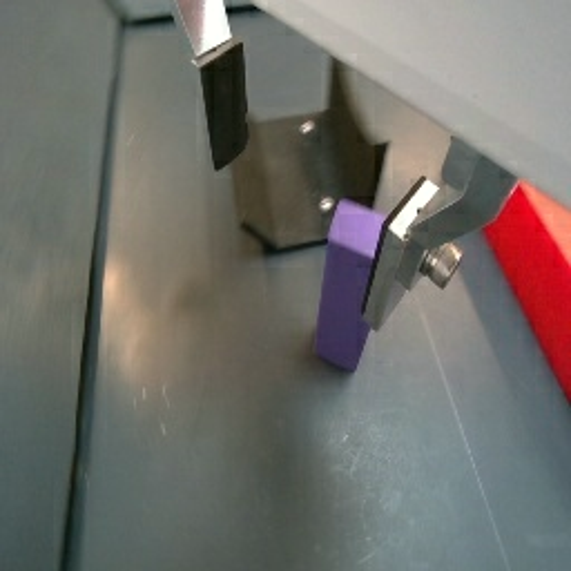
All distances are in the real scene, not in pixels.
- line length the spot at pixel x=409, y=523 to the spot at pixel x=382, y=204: 19.1 centimetres
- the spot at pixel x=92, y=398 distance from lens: 24.0 centimetres
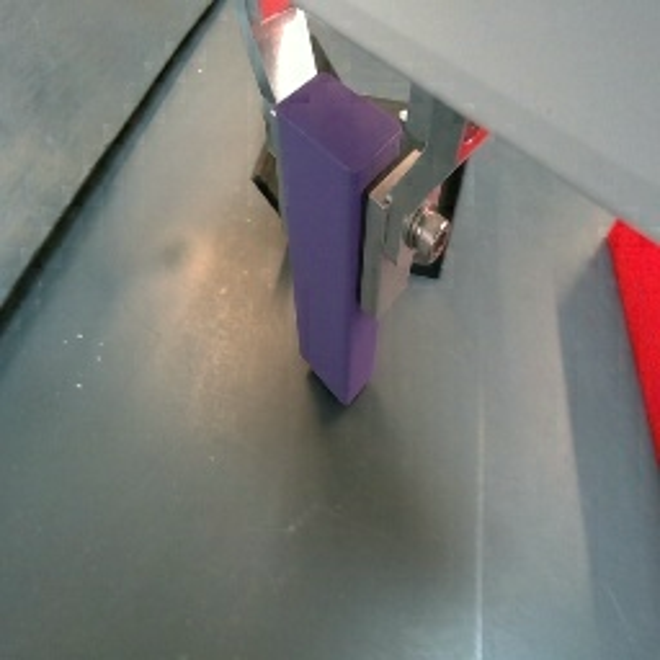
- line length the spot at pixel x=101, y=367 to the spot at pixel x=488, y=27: 20.5 centimetres
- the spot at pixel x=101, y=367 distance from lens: 20.4 centimetres
